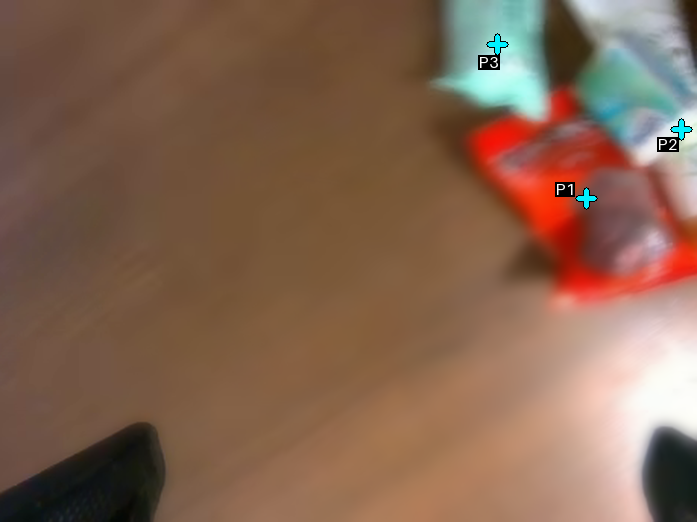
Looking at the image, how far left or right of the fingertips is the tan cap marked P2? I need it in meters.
0.177 meters right
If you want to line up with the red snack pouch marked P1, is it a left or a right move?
right
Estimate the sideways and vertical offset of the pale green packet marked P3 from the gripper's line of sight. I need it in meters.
0.062 meters right, 0.073 meters up
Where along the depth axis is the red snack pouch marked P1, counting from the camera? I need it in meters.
approx. 0.336 meters
